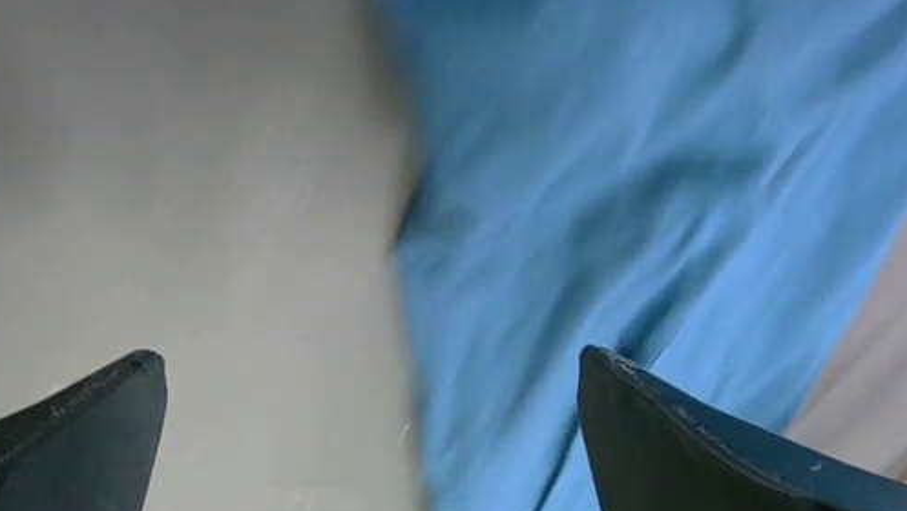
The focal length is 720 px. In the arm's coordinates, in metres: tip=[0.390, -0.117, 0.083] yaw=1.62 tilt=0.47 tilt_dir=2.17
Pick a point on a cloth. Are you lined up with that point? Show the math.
Cloth: pixel (665, 35)
Going straight down, the gripper lands at: (279, 219)
Gap right in the image ≈ 0.107 m
Gap up in the image ≈ 0.042 m
Image right, in the arm's axes = (cos(yaw), sin(yaw)) = (cos(1.62), sin(1.62)) = (-0.049, 0.999)
Image up, in the arm's axes = (-sin(yaw), cos(yaw)) = (-0.999, -0.049)
Move = gap right · image right + gap up · image up = 0.107 · (-0.049, 0.999) + 0.042 · (-0.999, -0.049) = (-0.047, 0.105) m
Goal = tip + move = (0.390, -0.117) + (-0.047, 0.105) = (0.343, -0.012) m
Length of the move = √((-0.047)² + 0.105²) = 0.115 m
Lined up (within 0.02 m)? 0.115 ≥ 0.02, so no
